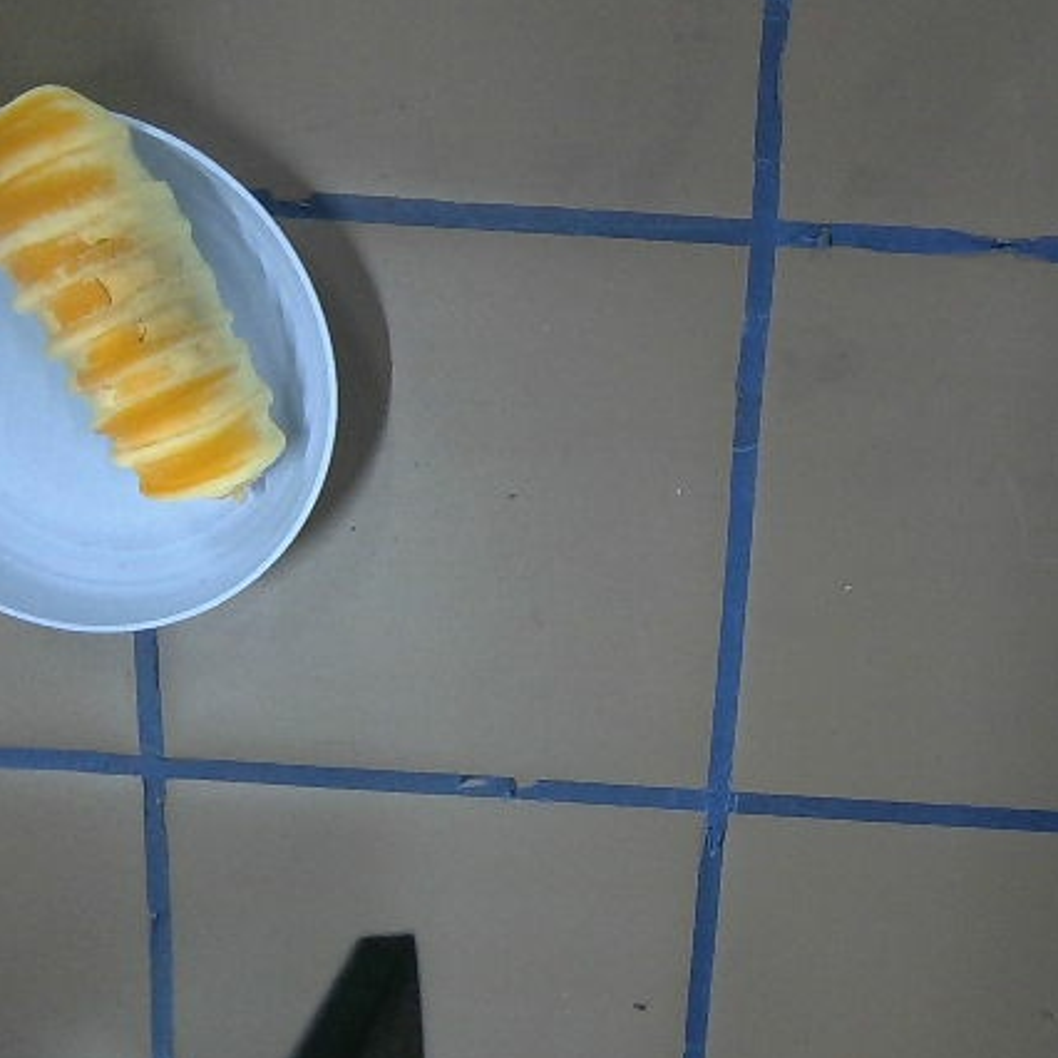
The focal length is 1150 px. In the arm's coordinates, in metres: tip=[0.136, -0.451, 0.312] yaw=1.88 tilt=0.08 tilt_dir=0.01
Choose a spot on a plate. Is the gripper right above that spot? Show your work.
Plate: at (3, 488)
Spot straight below the gripper: (728, 544)
Error right in the image ~ -0.295 m
Error up in the image ~ 0.028 m
Image right, in the arm's axes = (cos(yaw), sin(yaw)) = (cos(1.88), sin(1.88)) = (-0.304, 0.953)
Image up, in the arm's axes = (-sin(yaw), cos(yaw)) = (-0.953, -0.304)
Move = error right * image right + error up * image up = -0.295 * (-0.304, 0.953) + 0.028 * (-0.953, -0.304) = (0.063, -0.290) m
New position = tip + move = (0.136, -0.451) + (0.063, -0.290) = (0.199, -0.741) m
Length of the move = sqrt(0.063**2 + (-0.290)**2) = 0.297 m
Lined up (within 0.02 m)? 0.297 >= 0.02, so no
